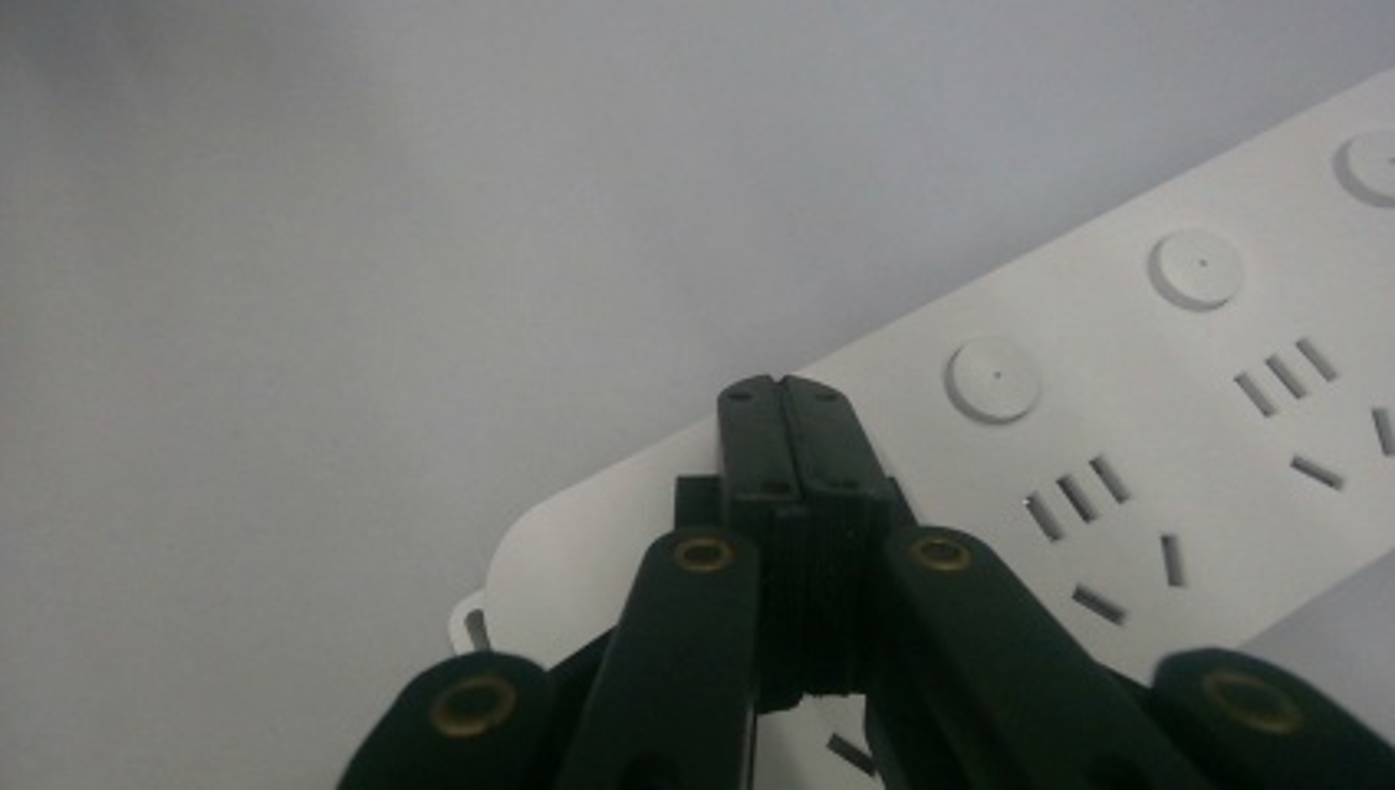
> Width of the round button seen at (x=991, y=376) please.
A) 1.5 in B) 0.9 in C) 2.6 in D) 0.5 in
D
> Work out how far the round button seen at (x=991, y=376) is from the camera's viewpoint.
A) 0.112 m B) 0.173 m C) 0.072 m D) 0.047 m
A
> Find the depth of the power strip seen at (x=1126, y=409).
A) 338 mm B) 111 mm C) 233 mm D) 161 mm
B
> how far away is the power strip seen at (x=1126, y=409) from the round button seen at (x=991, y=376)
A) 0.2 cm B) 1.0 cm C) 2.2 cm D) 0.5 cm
C
